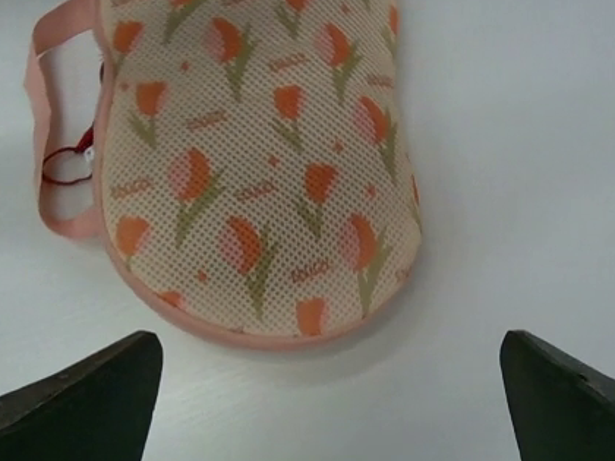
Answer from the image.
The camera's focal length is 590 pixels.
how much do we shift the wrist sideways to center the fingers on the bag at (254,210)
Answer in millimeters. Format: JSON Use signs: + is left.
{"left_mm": 25}
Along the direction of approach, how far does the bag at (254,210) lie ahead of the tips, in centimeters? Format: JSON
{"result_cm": 14.8}
